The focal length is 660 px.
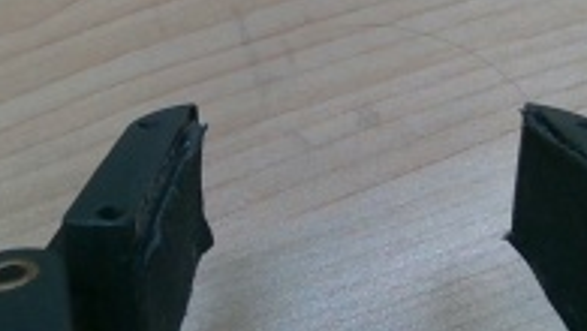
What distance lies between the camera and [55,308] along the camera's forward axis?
6.2cm

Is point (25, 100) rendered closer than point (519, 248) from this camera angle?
No

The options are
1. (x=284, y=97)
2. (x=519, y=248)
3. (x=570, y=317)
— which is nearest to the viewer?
(x=570, y=317)

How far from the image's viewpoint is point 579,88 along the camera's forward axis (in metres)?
0.148

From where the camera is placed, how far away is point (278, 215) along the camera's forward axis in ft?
0.452

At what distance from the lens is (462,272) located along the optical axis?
13.1cm

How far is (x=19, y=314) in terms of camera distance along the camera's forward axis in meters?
0.061

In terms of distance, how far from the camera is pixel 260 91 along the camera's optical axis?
0.151m

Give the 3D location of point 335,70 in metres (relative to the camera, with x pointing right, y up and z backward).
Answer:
(0.010, 0.022, -0.153)

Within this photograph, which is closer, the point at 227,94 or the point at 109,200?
the point at 109,200

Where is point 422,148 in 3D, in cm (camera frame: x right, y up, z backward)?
(2.8, 0.4, -14.3)

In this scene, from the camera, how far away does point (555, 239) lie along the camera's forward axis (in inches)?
3.63

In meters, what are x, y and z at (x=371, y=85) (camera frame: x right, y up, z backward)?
(0.018, 0.019, -0.150)

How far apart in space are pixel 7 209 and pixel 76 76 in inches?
1.37

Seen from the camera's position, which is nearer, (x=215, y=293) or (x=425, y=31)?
(x=215, y=293)

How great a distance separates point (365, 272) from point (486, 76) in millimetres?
55

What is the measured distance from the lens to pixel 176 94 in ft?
0.497

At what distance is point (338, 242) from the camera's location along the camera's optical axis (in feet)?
0.442

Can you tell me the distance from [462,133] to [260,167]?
0.045m

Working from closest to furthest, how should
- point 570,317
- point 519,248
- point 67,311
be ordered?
1. point 67,311
2. point 570,317
3. point 519,248

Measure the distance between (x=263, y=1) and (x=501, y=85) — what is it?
6.1cm

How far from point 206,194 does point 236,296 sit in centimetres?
2.3

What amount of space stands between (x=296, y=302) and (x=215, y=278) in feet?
0.055
